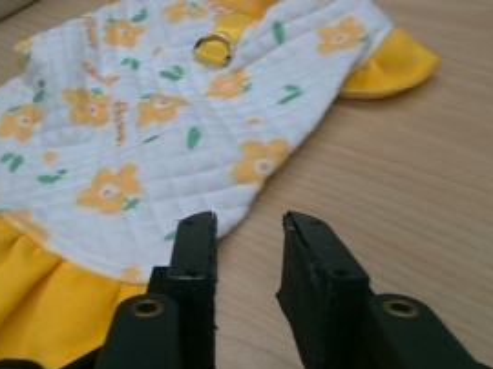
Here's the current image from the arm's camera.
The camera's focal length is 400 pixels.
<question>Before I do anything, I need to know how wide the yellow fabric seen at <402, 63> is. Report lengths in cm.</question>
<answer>2.3 cm</answer>
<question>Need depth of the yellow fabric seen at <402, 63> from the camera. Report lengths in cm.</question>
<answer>20.9 cm</answer>
